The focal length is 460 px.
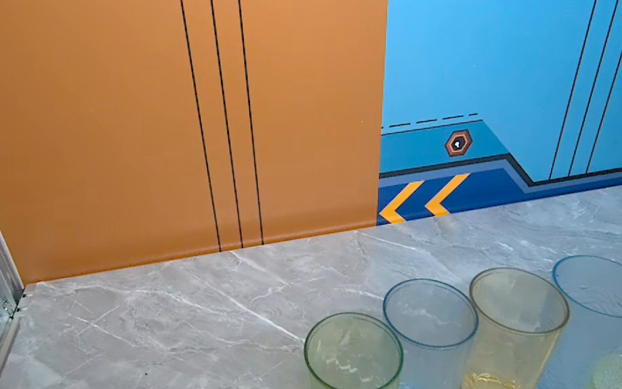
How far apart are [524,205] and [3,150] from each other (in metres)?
0.826

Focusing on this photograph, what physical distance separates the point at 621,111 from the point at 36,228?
97.4 centimetres

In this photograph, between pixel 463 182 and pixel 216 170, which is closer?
pixel 216 170

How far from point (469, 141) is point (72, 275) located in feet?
2.256

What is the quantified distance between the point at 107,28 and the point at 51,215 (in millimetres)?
281

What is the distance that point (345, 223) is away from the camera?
79.8 centimetres

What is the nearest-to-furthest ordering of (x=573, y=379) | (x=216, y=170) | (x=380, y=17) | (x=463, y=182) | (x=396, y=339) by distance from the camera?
(x=396, y=339)
(x=573, y=379)
(x=380, y=17)
(x=216, y=170)
(x=463, y=182)

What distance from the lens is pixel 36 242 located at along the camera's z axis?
67.6cm

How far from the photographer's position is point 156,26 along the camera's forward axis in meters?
0.579

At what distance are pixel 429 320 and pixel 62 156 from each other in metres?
0.527

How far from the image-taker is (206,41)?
1.975 feet

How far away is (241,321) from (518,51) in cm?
55.8

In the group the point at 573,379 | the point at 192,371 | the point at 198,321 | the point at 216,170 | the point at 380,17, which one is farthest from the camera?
the point at 216,170

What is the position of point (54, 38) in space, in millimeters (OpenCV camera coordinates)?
(-325, -184, 556)

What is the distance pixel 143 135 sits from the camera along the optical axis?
639mm

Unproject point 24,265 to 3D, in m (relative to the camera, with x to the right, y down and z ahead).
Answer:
(-0.459, 0.106, 0.688)

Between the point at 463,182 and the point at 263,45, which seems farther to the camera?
the point at 463,182

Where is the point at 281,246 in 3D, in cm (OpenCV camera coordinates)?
(-5.3, 7.9, 73.8)

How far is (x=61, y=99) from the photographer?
591 mm

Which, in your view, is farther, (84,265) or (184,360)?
(84,265)

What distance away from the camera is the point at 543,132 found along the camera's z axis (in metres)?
0.806

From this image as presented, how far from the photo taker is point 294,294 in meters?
0.647

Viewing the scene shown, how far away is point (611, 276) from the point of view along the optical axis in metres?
0.477
